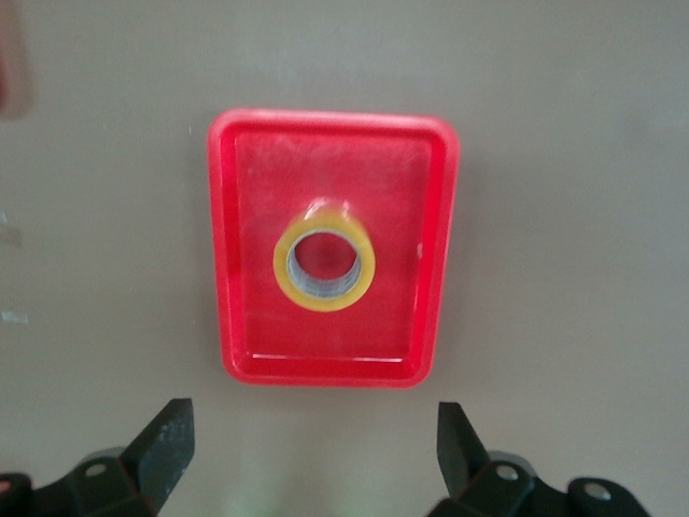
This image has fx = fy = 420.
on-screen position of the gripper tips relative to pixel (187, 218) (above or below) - below
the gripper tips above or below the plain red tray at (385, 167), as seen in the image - below
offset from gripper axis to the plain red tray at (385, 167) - 5.8 cm right / 12.8 cm up
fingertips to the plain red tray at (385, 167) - 35.3 cm
